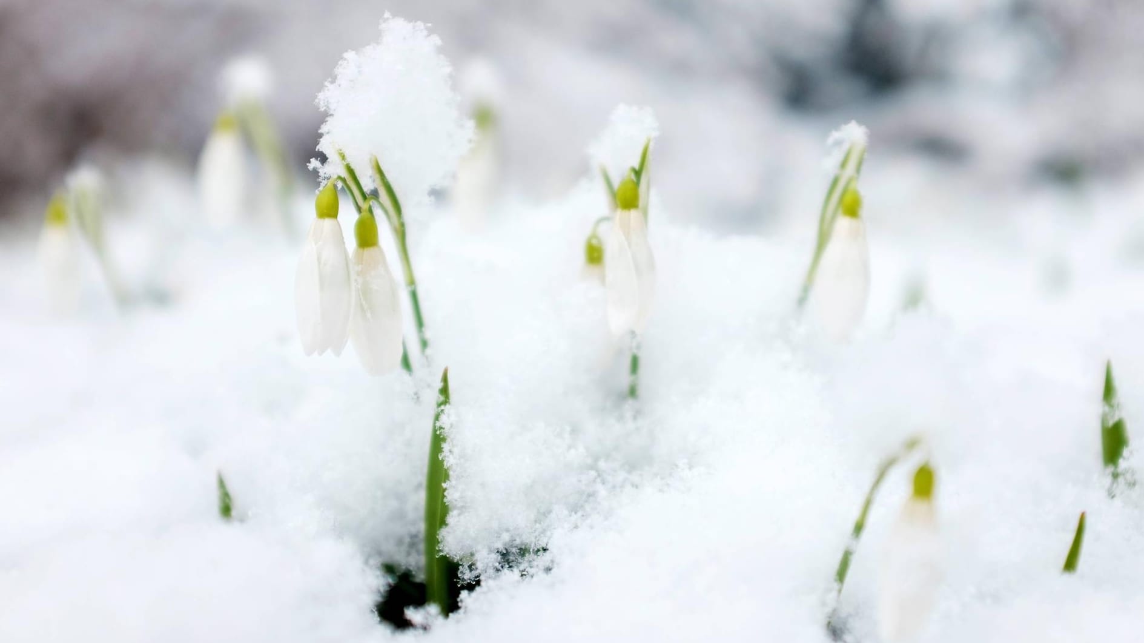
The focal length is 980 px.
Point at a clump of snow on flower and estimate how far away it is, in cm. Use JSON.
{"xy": [393, 112], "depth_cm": 14.9}
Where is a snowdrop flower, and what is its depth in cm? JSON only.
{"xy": [324, 280], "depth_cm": 13.5}
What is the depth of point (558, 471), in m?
0.159
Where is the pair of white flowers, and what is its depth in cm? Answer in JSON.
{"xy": [347, 292], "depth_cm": 13.7}
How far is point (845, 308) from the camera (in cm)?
15.8
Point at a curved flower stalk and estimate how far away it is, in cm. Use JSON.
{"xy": [858, 530], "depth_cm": 12.9}
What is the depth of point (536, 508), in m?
0.156
